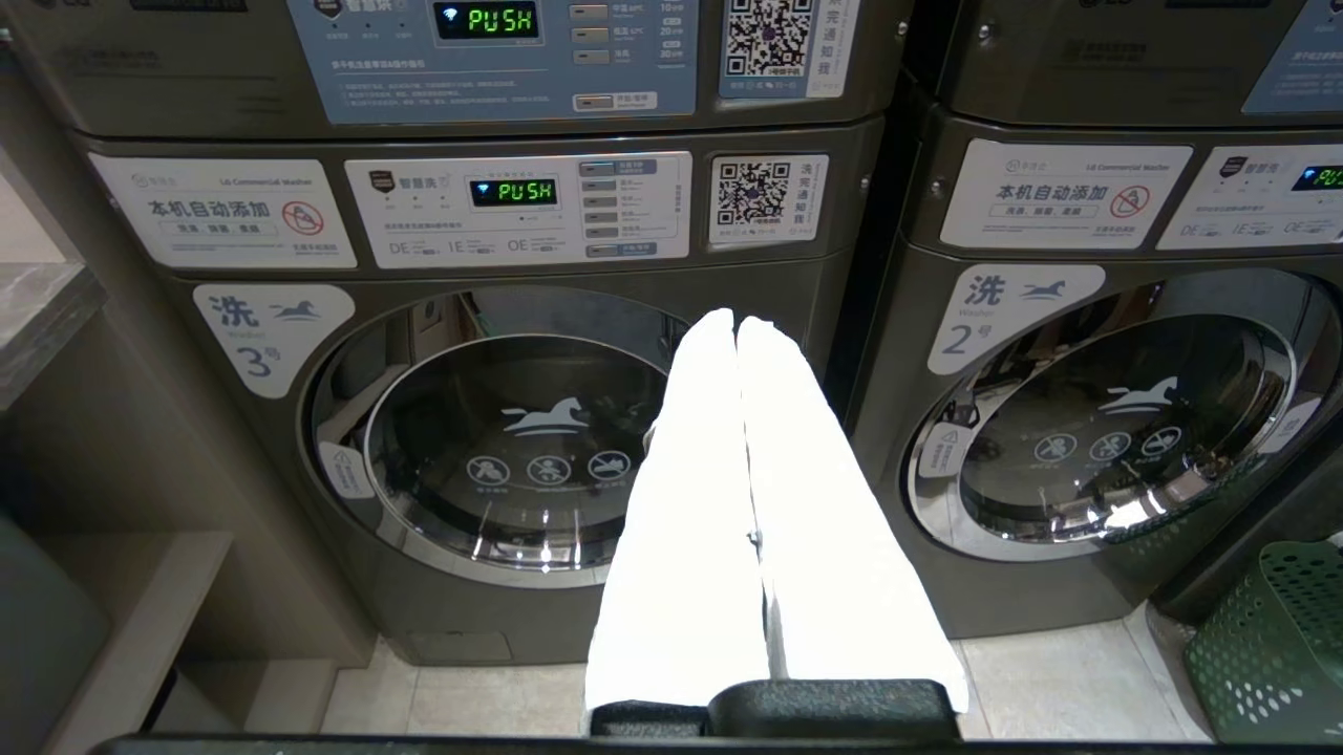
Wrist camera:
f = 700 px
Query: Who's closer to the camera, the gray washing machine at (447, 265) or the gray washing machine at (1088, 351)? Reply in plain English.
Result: The gray washing machine at (447, 265) is the nearer one.
